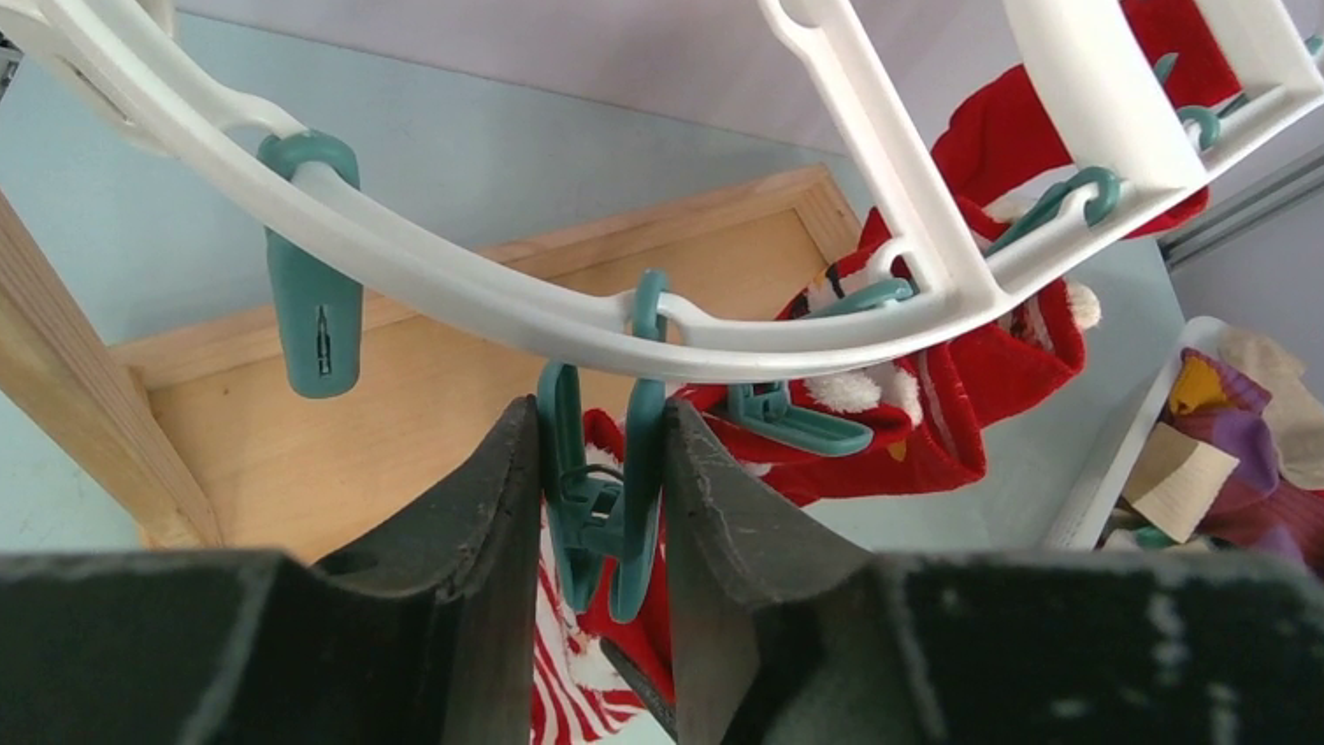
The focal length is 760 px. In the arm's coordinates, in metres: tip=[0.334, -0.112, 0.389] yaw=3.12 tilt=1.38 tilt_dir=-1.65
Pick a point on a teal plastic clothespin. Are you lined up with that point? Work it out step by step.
Teal plastic clothespin: pixel (316, 296)
Going straight down, the gripper lands at: (605, 416)
Error right in the picture ≈ -0.054 m
Error up in the picture ≈ 0.005 m
Picture right, in the arm's axes = (cos(yaw), sin(yaw)) = (cos(3.12), sin(3.12)) = (-1.000, 0.022)
Picture up, in the arm's axes = (-sin(yaw), cos(yaw)) = (-0.022, -1.000)
Move = error right · picture right + error up · picture up = -0.054 · (-1.000, 0.022) + 0.005 · (-0.022, -1.000) = (0.054, -0.006) m
Target = tip + move = (0.334, -0.112) + (0.054, -0.006) = (0.388, -0.118) m
Distance to move = √(0.054² + (-0.006)²) = 0.054 m
Lined up (within 0.02 m)? 0.054 ≥ 0.02, so no
